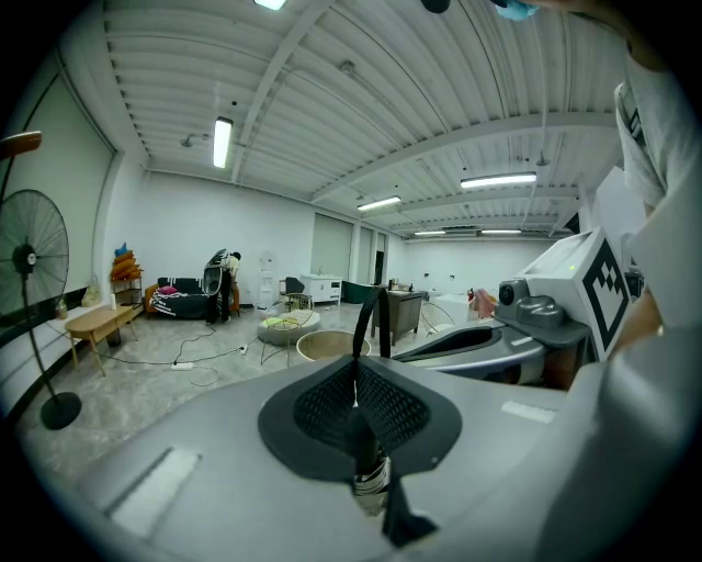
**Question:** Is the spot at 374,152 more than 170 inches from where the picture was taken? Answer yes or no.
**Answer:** No.

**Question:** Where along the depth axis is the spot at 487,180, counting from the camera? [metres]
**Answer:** 1.819 metres.

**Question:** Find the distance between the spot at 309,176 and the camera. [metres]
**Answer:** 2.854 metres.

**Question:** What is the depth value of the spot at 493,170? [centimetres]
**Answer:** 190.5 centimetres.

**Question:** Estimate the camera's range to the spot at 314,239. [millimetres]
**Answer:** 4180 millimetres.

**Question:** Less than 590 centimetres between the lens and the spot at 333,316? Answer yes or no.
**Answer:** Yes.

